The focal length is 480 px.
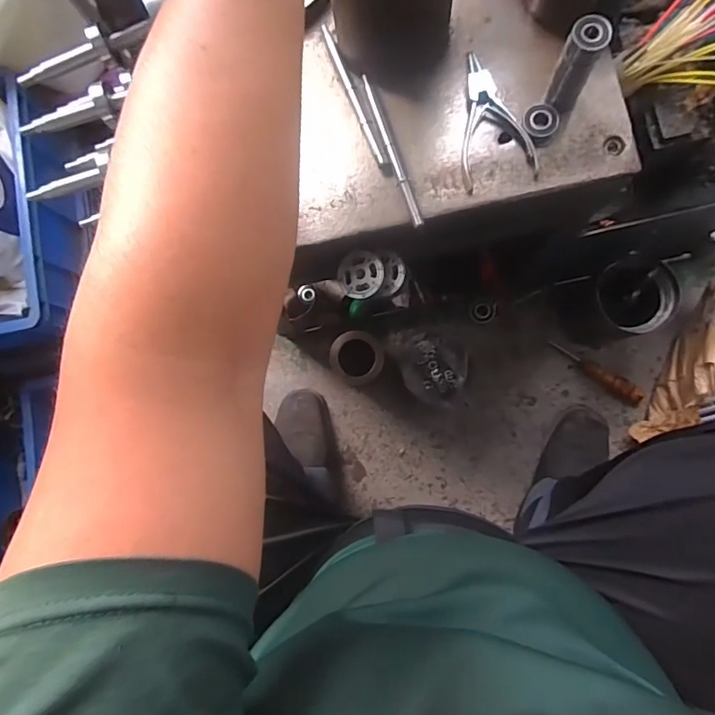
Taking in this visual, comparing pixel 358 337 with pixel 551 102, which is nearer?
pixel 551 102

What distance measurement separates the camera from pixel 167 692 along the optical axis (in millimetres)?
166

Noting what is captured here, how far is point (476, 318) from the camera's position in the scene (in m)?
0.880

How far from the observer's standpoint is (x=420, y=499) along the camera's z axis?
871 millimetres

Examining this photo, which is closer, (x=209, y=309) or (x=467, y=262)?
(x=209, y=309)

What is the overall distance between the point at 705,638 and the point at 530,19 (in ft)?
2.035

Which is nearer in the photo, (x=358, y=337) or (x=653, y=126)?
(x=653, y=126)

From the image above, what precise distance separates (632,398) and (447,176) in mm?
595

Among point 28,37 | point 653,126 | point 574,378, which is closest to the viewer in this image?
point 653,126

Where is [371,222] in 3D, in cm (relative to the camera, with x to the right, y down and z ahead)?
(1.4, -13.5, 48.1)

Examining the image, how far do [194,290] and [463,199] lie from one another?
1.153ft

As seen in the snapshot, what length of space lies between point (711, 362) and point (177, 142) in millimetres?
792

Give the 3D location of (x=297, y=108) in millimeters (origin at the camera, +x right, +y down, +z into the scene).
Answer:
(-33, -136, 261)

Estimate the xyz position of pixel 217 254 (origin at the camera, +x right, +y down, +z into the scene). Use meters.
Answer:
(-0.057, -0.042, 0.197)

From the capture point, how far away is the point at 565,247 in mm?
829

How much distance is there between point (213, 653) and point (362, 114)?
0.463 metres

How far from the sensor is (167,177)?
0.189 meters

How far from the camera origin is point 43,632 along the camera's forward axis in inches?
6.47

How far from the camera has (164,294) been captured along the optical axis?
184 millimetres

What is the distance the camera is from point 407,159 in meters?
0.477

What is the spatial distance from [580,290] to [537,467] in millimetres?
327

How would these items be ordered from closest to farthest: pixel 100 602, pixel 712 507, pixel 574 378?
pixel 100 602
pixel 712 507
pixel 574 378

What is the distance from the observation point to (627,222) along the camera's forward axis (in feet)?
2.148
